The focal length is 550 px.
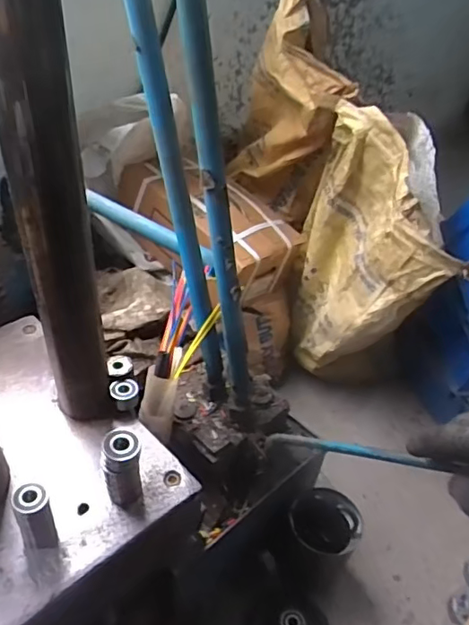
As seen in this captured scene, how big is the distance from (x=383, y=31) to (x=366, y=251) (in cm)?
115.9

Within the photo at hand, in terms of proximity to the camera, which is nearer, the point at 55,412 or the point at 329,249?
the point at 55,412

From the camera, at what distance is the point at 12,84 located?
0.415m

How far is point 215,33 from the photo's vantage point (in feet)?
4.434

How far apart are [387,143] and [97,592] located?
0.906 m

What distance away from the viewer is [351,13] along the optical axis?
1.699 meters

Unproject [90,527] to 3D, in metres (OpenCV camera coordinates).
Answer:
(-0.155, 0.232, 0.562)

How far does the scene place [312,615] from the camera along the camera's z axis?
90.7cm

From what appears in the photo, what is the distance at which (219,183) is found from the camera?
1.868 feet

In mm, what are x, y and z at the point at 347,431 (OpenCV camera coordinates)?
(256, 278, 1257)

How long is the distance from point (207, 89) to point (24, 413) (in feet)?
1.407

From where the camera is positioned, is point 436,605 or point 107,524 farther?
point 436,605

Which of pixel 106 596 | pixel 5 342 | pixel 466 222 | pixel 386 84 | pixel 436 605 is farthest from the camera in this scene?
pixel 386 84

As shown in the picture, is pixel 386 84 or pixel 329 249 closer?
pixel 329 249

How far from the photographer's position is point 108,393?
0.667 metres

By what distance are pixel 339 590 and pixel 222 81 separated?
119.1 centimetres

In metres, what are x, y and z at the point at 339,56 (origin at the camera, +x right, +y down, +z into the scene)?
(0.311, -0.762, 1.772)

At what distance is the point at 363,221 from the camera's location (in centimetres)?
110.7

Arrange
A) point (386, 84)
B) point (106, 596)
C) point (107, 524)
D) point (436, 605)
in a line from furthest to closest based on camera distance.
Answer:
point (386, 84) > point (436, 605) > point (106, 596) > point (107, 524)

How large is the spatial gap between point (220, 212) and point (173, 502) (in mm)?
319

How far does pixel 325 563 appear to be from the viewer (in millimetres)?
973

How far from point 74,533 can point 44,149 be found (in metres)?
0.381

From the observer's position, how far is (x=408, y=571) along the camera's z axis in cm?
102.3
